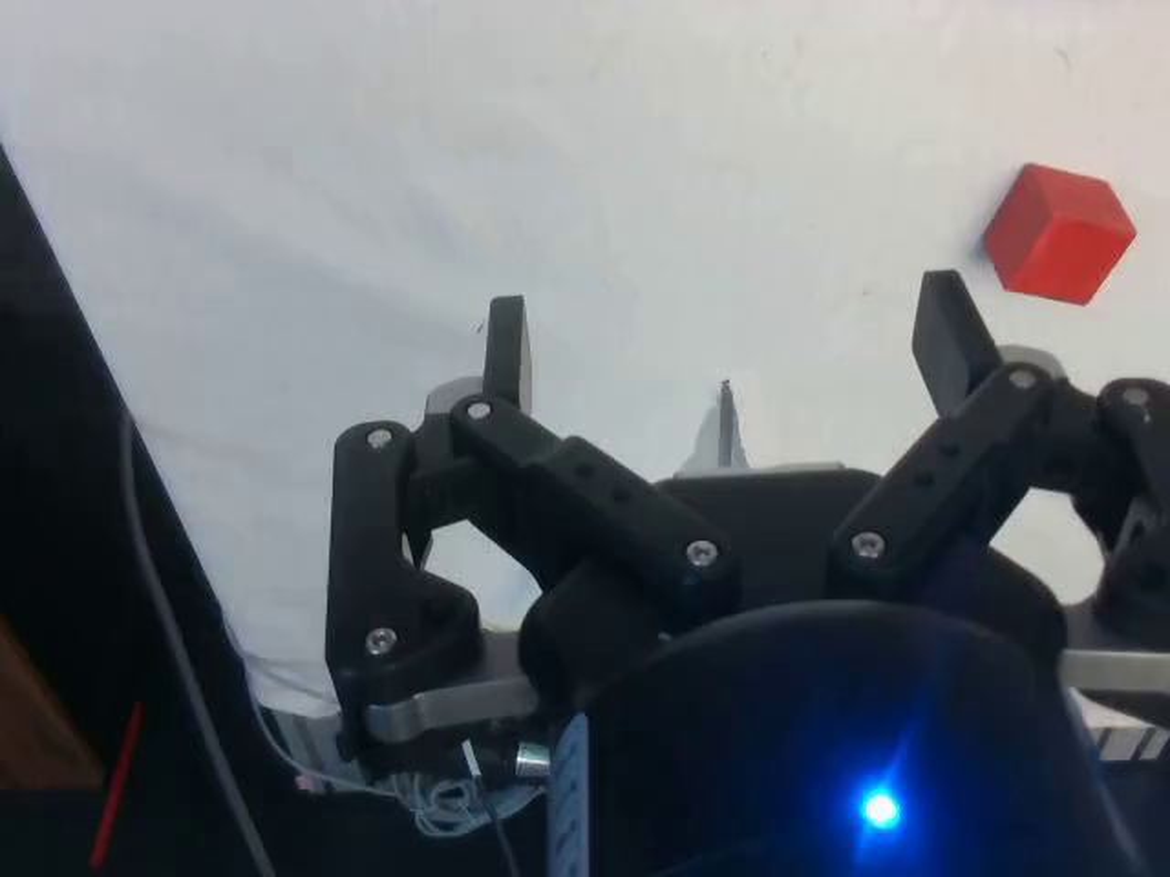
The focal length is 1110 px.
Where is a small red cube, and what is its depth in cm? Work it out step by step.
Pixel: (1057, 236)
Edges: (1024, 292), (1093, 178)
Apparent span = sqrt((1093 - 1024)**2 + (292 - 178)**2) = 133 px
True span ~ 7.1 cm
Depth = focal length * true span / apparent span = 1110 * 7.1 / 133 = 59.3 cm
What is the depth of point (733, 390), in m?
0.702
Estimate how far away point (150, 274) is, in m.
0.634
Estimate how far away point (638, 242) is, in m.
0.623
